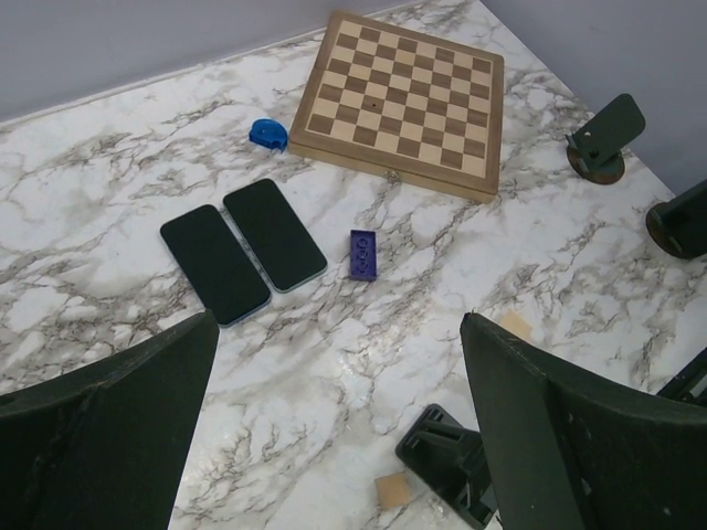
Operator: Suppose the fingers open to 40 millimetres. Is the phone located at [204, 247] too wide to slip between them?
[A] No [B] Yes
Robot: B
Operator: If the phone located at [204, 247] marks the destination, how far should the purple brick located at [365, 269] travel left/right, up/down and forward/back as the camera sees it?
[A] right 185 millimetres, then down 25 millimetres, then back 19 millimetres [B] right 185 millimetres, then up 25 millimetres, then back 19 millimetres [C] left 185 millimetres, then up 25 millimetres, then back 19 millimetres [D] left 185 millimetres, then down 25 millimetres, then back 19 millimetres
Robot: C
